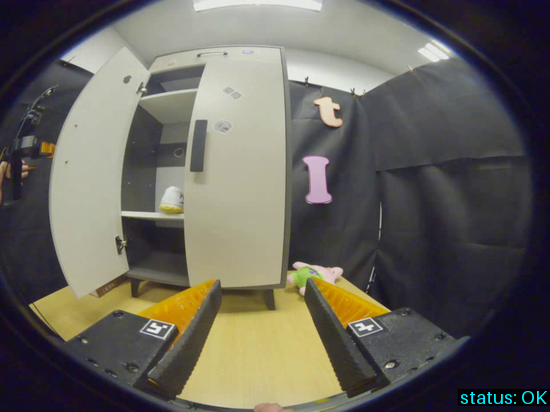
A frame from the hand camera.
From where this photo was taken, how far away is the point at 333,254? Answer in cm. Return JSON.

{"estimate_cm": 104.5}

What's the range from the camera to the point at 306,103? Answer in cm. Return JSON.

{"estimate_cm": 107.9}

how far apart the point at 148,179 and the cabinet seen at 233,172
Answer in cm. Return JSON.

{"estimate_cm": 43.1}

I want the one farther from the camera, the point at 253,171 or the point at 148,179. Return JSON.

{"estimate": "point at 148,179"}

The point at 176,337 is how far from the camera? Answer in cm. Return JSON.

{"estimate_cm": 5.7}

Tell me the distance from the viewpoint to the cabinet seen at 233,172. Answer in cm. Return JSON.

{"estimate_cm": 42.4}

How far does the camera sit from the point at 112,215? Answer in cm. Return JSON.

{"estimate_cm": 35.9}

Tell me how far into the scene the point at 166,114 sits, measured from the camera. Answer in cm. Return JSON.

{"estimate_cm": 56.5}

